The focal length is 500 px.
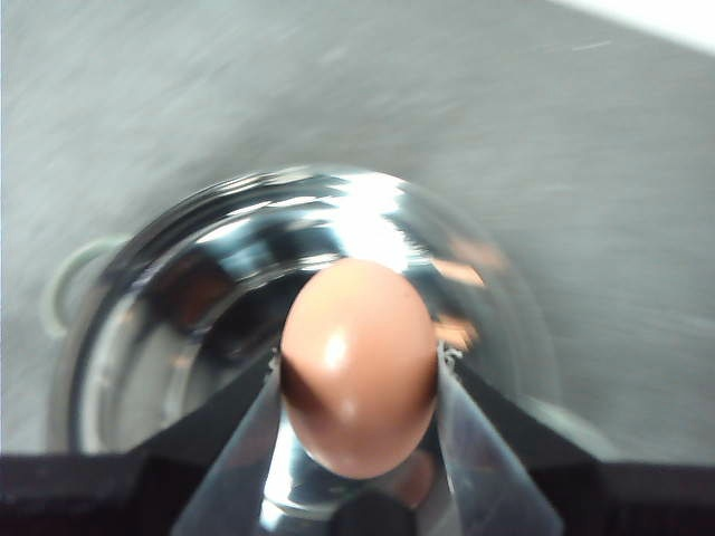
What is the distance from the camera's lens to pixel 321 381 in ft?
0.379

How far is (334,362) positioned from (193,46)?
52.9 cm

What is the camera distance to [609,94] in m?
0.458

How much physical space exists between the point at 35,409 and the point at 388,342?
0.380m

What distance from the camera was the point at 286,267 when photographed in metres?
0.325

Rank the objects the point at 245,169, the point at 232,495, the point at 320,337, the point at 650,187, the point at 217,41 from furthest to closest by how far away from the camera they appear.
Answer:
the point at 217,41 > the point at 245,169 > the point at 650,187 > the point at 320,337 > the point at 232,495

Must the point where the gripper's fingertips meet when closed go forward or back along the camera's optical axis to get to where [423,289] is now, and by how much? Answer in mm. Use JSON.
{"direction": "forward", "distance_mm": 150}

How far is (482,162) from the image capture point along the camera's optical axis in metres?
0.441

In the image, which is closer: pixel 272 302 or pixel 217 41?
pixel 272 302

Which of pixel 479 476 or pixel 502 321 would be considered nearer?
pixel 479 476

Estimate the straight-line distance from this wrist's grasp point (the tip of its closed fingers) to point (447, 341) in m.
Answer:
0.158

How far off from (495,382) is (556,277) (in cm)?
17.1

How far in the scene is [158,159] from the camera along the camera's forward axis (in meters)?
0.477

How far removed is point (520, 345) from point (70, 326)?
22.4 centimetres

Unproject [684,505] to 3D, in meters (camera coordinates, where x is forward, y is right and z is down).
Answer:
(0.054, 0.034, 0.026)

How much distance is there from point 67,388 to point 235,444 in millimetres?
203

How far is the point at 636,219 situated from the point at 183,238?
13.36 inches

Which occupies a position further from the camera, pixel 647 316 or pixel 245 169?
pixel 245 169

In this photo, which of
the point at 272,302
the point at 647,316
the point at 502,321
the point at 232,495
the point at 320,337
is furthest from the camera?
the point at 647,316

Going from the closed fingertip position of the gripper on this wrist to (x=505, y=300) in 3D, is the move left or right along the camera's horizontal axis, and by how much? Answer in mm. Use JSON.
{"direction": "right", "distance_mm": 68}

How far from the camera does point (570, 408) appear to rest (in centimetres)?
34.6

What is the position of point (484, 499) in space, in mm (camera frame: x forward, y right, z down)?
(96, 22, 44)

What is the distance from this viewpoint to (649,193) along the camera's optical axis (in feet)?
1.347

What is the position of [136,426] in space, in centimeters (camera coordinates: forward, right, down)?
(27.3, -12.4, 8.6)

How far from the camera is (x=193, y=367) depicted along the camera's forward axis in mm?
327

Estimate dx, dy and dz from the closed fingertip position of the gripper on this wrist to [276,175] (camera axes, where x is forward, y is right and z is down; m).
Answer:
(0.141, -0.049, -0.076)

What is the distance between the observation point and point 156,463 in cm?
6.3
